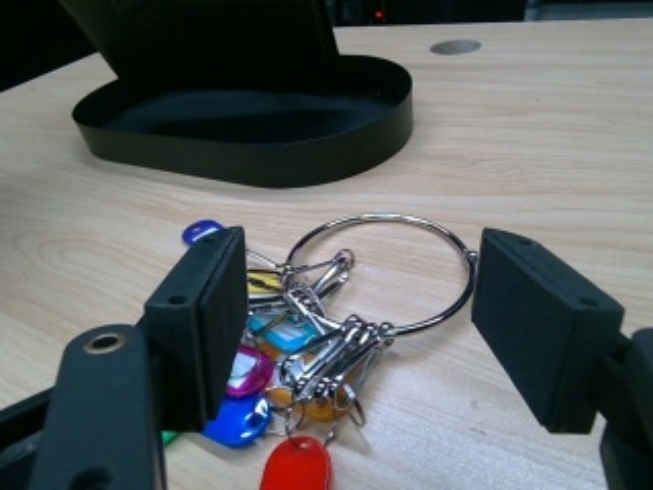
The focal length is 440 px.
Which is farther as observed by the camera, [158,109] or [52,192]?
[158,109]

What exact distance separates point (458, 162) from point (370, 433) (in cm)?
18.1

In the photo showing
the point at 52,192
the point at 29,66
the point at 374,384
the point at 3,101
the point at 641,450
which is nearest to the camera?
the point at 641,450

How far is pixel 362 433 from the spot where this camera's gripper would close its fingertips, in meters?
0.064

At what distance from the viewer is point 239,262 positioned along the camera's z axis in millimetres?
99

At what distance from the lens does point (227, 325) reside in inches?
3.46

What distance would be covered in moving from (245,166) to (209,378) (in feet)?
0.697

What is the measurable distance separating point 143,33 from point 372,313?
32.4cm

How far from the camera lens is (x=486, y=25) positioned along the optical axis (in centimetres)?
48.3

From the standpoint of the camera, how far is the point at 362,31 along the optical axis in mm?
537

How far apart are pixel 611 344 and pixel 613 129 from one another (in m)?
0.257

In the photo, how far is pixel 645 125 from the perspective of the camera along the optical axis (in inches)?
10.75

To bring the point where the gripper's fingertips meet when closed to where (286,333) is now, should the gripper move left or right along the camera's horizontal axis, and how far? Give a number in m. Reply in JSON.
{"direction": "left", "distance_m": 0.024}

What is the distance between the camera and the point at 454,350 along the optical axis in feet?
0.546

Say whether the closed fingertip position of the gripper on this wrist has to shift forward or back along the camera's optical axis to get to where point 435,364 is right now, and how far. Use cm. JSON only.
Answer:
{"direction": "forward", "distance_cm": 5.0}

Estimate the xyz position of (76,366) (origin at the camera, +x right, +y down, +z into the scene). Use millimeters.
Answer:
(-37, 18, 64)

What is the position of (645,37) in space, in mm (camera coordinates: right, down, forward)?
(282, -183, 390)

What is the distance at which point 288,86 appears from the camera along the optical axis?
40.2 cm

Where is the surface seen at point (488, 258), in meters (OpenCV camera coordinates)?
(0.036, 0.003, 0.099)

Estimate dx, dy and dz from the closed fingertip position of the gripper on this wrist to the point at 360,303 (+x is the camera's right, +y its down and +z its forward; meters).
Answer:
(0.006, 0.017, 0.079)

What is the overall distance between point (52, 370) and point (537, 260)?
194 mm

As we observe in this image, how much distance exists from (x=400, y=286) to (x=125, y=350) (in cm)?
14.3

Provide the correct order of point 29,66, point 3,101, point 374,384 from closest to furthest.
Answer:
1. point 374,384
2. point 3,101
3. point 29,66

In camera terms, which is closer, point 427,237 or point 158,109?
point 427,237

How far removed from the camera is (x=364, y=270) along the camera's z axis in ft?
0.680

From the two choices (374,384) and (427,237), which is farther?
(427,237)

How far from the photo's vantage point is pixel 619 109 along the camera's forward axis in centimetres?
29.4
